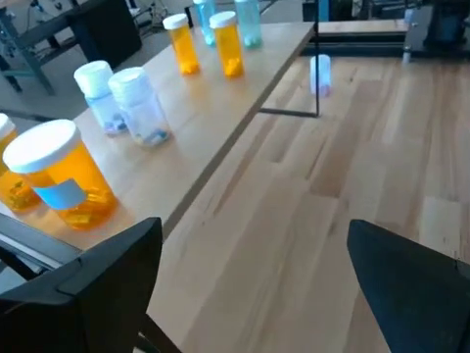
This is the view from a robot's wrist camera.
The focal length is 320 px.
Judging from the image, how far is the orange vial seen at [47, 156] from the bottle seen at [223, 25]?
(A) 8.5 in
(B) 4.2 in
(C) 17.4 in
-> A
